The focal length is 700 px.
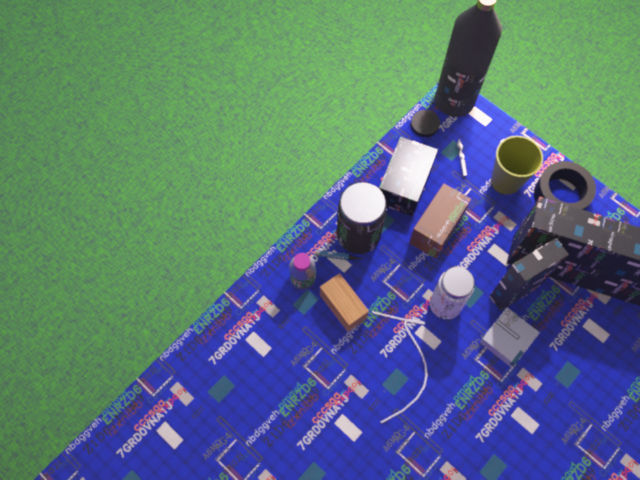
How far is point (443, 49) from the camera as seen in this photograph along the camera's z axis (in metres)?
2.398

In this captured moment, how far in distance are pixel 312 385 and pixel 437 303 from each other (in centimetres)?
27.0

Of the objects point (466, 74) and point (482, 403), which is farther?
point (466, 74)

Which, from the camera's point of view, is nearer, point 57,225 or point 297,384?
point 297,384

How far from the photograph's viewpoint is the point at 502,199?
1.415 meters

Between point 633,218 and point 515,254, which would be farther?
point 633,218

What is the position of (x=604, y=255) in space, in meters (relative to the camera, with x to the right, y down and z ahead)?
(0.485, 0.026, 1.201)

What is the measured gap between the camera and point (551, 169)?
1387 mm

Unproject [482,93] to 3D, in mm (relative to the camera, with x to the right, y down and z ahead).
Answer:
(538, -485, 2331)

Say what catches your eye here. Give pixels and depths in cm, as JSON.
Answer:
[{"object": "block", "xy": [343, 302], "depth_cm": 128.0}]

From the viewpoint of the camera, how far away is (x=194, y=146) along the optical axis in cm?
225.2

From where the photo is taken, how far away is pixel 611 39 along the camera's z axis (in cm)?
241.6

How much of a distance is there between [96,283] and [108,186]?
0.319 metres

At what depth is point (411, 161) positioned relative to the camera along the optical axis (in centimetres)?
136.8

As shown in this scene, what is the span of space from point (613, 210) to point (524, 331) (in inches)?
13.15

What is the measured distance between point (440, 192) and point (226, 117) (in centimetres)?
113.5

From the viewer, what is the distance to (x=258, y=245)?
2124mm

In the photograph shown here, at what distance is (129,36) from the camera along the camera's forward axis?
95.04 inches
